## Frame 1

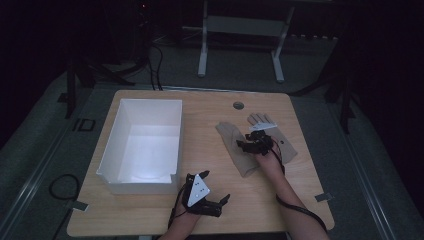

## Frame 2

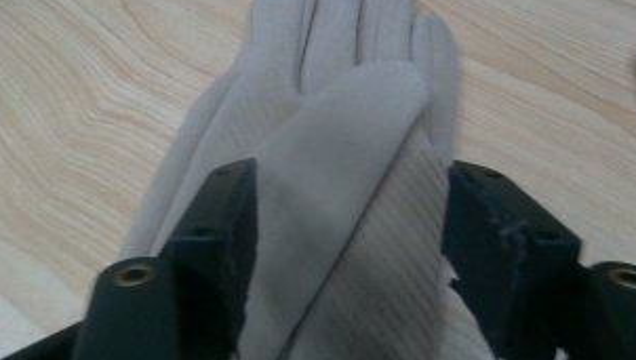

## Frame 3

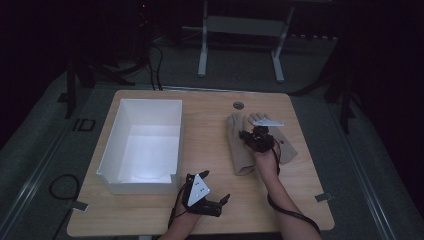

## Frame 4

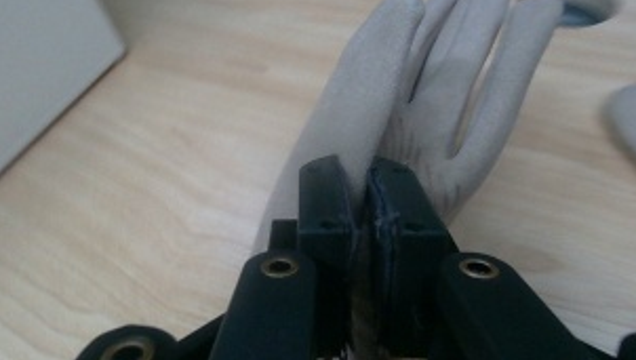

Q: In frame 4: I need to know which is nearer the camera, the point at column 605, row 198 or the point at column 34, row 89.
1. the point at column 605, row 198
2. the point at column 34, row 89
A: 1. the point at column 605, row 198
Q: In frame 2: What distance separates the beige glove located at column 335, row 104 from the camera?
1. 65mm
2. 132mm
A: 2. 132mm
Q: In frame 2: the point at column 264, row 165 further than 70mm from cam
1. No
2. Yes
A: 2. Yes
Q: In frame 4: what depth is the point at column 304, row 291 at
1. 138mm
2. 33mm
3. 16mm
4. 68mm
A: 4. 68mm
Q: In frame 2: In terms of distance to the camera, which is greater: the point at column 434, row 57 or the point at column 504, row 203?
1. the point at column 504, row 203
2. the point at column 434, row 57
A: 2. the point at column 434, row 57
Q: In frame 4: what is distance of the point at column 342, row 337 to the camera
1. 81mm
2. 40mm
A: 1. 81mm
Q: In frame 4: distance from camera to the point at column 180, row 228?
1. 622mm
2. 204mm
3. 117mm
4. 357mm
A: 2. 204mm
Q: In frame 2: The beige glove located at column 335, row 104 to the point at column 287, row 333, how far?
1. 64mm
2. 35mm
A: 1. 64mm
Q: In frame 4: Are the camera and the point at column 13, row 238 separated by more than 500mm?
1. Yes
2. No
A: 2. No
